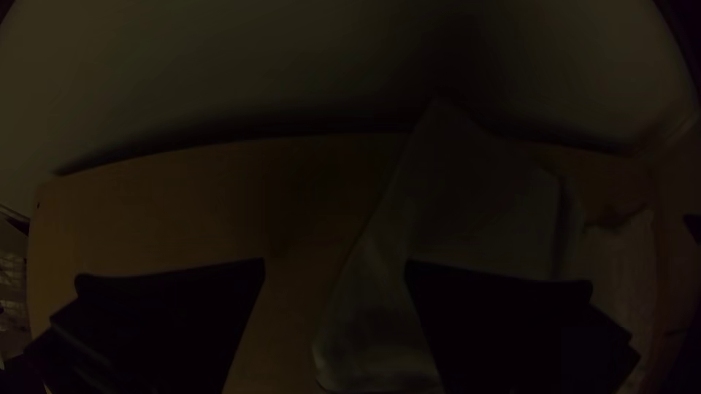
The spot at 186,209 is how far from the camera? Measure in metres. The spot at 186,209 sits about 0.153 m away.
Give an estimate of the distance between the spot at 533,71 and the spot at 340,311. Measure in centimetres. That's roughly 22.8 cm.
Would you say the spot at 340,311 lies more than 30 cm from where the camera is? Nope.
